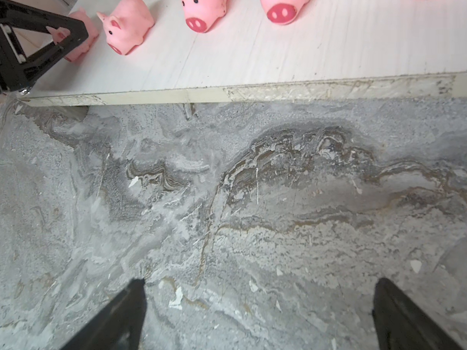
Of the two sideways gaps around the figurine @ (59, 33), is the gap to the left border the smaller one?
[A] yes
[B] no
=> A
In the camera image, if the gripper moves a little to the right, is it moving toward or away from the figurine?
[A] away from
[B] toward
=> A
